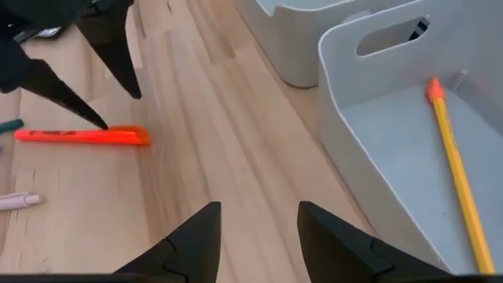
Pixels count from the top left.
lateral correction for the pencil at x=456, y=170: Right.
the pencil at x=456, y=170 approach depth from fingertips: 8.9 cm.
